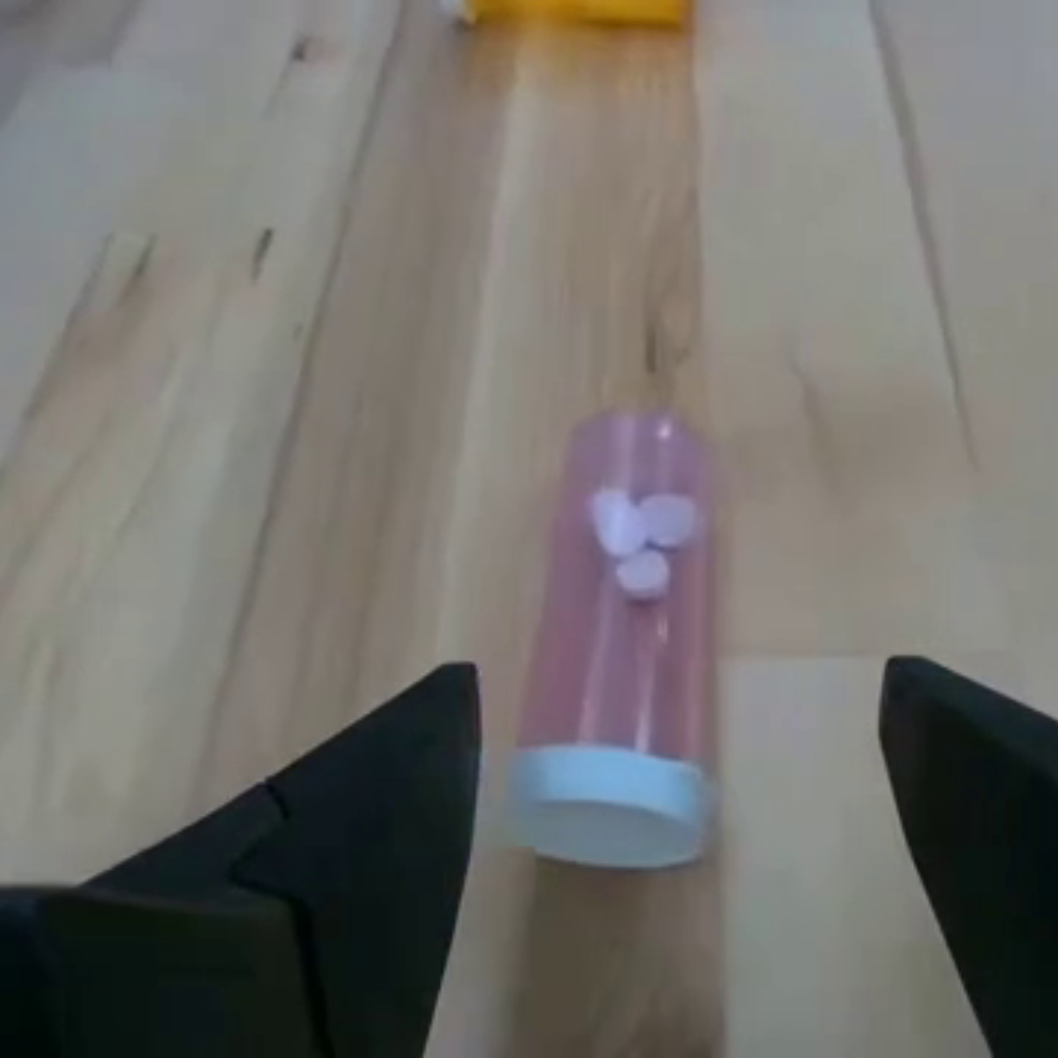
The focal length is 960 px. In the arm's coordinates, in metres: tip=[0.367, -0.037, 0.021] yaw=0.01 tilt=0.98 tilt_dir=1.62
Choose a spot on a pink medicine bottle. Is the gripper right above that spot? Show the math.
Pink medicine bottle: at (627, 630)
Where the gripper would land: (678, 779)
Error right in the image ≈ -0.007 m
Error up in the image ≈ 0.024 m
Image right, in the arm's axes = (cos(yaw), sin(yaw)) = (cos(0.01), sin(0.01)) = (1.000, 0.010)
Image up, in the arm's axes = (-sin(yaw), cos(yaw)) = (-0.010, 1.000)
Move = error right × image right + error up × image up = -0.007 × (1.000, 0.010) + 0.024 × (-0.010, 1.000) = (-0.007, 0.024) m
New position = tip + move = (0.367, -0.037) + (-0.007, 0.024) = (0.360, -0.013) m
Distance to move = √((-0.007)² + 0.024²) = 0.025 m
Lined up (within 0.02 m)? 0.025 ≥ 0.02, so no
